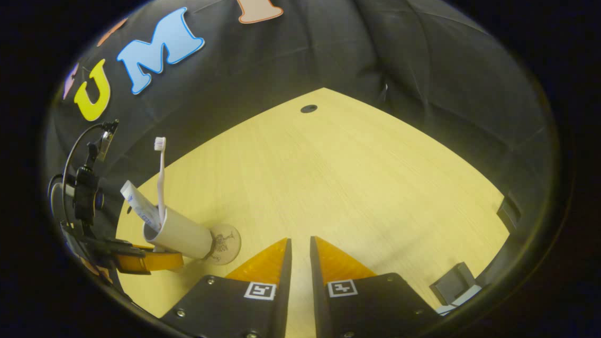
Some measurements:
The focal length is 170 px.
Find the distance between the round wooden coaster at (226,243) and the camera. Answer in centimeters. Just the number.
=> 23.9
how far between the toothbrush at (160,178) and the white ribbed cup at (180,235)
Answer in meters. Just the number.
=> 0.086
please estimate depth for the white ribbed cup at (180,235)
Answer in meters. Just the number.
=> 0.169
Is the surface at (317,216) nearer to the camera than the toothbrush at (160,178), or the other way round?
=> toothbrush at (160,178)
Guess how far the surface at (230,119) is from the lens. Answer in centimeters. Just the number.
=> 58.6
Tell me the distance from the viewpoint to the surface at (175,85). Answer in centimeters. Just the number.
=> 40.3
